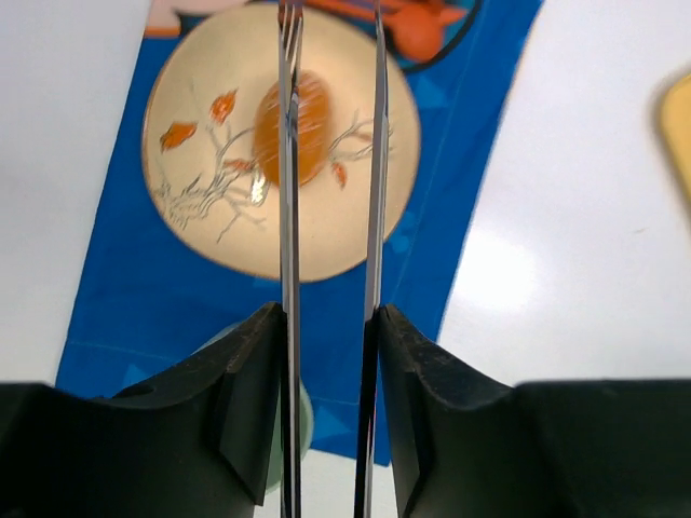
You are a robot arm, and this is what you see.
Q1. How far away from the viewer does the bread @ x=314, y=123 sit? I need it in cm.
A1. 32.4

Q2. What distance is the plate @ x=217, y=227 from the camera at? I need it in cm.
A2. 32.1

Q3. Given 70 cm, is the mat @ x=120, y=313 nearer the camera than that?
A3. Yes.

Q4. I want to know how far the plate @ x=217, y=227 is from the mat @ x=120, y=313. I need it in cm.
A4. 10.4

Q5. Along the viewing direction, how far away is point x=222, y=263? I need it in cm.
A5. 32.4

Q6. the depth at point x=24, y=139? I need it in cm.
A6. 30.5

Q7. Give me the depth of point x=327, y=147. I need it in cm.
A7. 33.0

